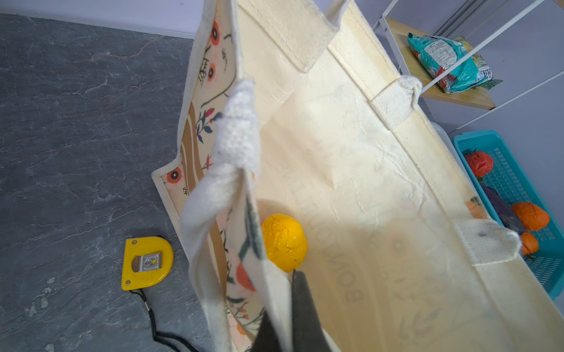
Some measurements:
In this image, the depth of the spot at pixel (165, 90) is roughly three hundred seventy-two millimetres.
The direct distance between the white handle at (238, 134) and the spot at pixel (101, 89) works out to four hundred twelve millimetres.
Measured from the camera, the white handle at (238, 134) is sixty-eight millimetres away.
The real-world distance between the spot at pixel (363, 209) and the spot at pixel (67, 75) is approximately four hundred ninety-eight millimetres.
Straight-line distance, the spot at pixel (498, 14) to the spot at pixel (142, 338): one thousand fifty-two millimetres.
